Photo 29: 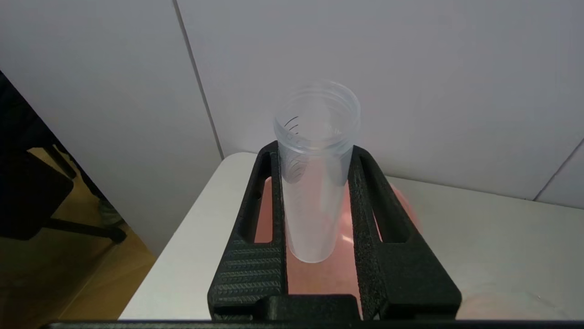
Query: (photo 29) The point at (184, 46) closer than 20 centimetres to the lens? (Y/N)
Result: N
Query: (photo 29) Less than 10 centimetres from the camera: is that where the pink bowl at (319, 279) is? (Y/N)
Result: N
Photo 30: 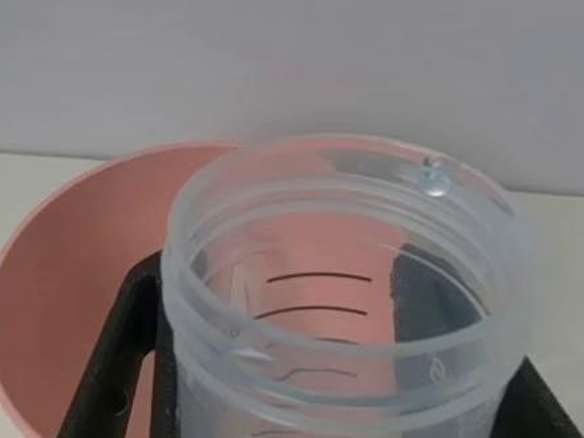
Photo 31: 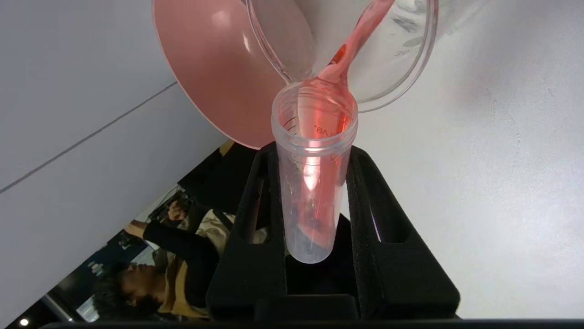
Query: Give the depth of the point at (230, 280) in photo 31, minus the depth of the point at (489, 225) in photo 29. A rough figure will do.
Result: -25 centimetres
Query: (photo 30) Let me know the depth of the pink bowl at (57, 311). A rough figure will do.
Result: 32 centimetres
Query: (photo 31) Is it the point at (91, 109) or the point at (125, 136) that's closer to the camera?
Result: the point at (91, 109)
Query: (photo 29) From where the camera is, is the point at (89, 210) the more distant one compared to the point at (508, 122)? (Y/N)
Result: Y
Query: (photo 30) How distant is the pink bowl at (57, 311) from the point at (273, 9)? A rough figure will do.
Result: 15 centimetres
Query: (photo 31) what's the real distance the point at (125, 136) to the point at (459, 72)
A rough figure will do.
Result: 42 centimetres
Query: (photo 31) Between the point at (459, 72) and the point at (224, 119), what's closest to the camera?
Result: the point at (459, 72)
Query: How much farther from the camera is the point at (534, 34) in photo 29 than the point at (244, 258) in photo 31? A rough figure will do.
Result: 15 centimetres
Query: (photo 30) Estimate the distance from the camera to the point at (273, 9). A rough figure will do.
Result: 36 centimetres
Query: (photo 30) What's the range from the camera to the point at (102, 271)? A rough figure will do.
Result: 34 centimetres
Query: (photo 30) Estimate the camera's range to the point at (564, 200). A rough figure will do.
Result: 43 centimetres
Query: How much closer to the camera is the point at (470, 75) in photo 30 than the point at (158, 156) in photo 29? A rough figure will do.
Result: 11 centimetres
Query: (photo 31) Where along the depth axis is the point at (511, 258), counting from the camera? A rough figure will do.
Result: 27 centimetres
